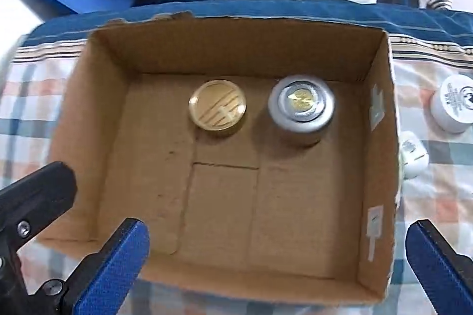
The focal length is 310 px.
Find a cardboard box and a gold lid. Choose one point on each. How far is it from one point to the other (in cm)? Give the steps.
Cardboard box: at (246, 213), depth ≈ 32.4 cm
Gold lid: at (218, 101), depth ≈ 33.9 cm
Difference in the image plane ≈ 12.7 cm
Depth difference = 33.9 − 32.4 = 1.5 cm
Distance = √(difference in the image plane² + depth difference²) = √(12.7² + 1.5²) = 12.8 cm
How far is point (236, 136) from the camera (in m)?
0.35
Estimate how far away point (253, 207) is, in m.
0.33
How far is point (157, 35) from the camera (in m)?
0.31
